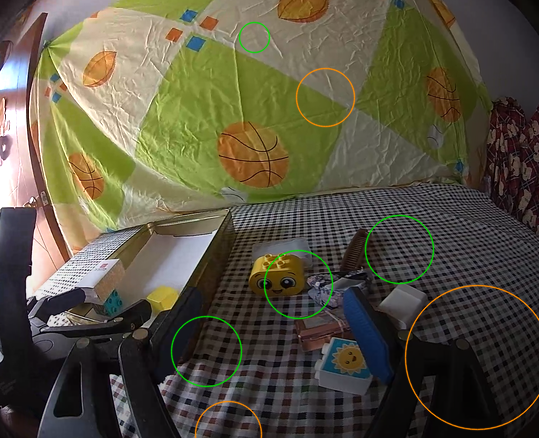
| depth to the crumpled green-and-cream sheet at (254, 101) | 43.6cm |
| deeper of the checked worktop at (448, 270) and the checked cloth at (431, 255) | the checked cloth |
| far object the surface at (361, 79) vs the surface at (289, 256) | the surface at (361, 79) |
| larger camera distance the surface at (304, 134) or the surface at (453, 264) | the surface at (304, 134) |
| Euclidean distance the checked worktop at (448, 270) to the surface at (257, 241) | 30.7cm |
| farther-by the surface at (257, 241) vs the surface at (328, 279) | 16.8cm |
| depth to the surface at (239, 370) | 15.7cm |
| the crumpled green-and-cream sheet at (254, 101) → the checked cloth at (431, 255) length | 44.5cm |
